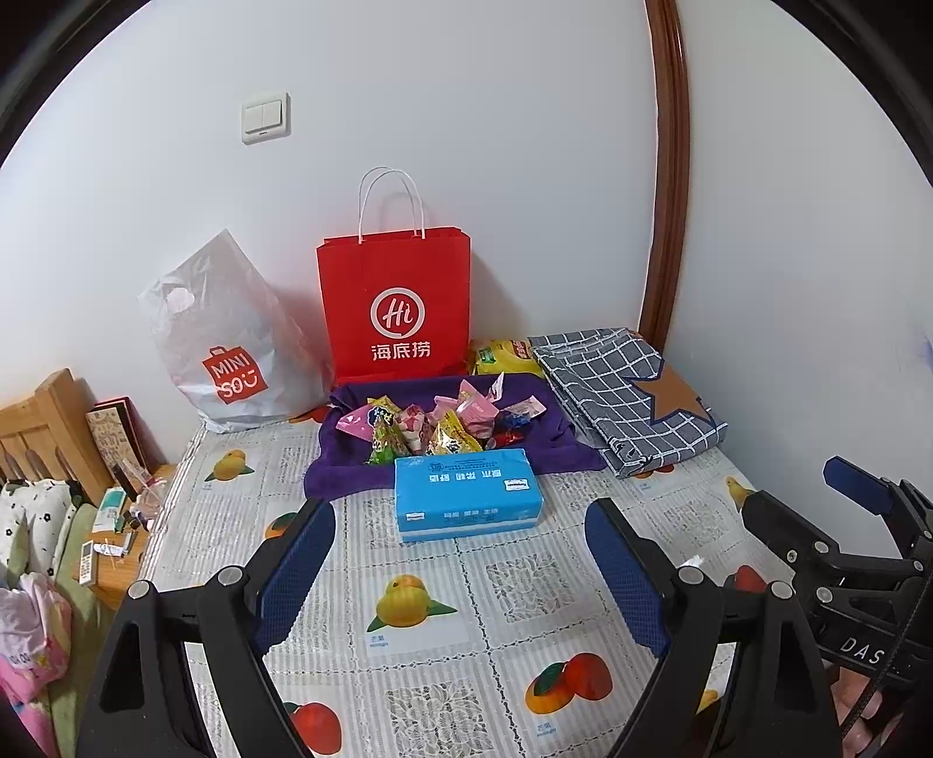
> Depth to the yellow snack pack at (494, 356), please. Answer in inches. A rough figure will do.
~25 inches
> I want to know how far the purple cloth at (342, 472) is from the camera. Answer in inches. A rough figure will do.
~16 inches
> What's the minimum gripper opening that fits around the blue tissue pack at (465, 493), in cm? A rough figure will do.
~9 centimetres
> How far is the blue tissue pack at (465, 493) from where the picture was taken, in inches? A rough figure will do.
~14 inches
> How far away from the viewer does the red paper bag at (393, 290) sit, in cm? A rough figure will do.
~51 centimetres
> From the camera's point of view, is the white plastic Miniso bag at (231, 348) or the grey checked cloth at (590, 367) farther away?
The grey checked cloth
